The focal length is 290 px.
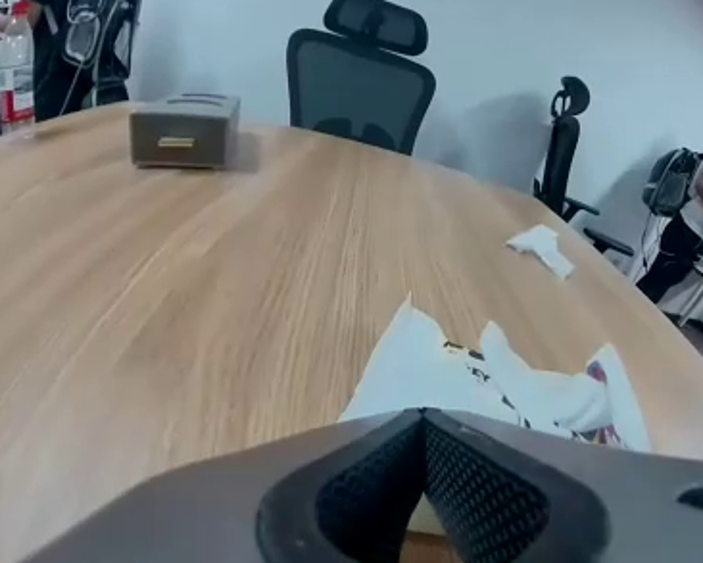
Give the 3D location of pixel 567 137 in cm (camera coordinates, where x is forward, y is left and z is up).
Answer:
(85.7, -82.8, 57.9)

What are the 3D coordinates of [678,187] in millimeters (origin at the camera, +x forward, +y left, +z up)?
(844, -1630, 484)

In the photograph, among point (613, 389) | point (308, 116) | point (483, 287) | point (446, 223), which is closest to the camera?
point (613, 389)

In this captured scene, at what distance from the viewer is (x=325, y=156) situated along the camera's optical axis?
1.662ft

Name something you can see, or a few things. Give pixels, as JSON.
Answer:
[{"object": "pack", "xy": [496, 369]}]

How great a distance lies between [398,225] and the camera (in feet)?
1.075

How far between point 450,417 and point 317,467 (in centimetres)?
5.1

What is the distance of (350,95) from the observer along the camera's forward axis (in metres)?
0.856

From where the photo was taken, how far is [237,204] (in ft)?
0.957

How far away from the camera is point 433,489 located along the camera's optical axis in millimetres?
89

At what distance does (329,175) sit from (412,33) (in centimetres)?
80.5

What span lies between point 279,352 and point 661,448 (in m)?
0.282

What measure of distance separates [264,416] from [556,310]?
10.77 inches

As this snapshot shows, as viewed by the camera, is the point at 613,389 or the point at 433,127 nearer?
the point at 613,389

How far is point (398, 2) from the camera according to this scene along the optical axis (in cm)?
97.7

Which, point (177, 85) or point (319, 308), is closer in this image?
point (319, 308)

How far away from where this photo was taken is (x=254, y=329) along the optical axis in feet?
0.565

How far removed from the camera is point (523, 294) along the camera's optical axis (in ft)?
0.844
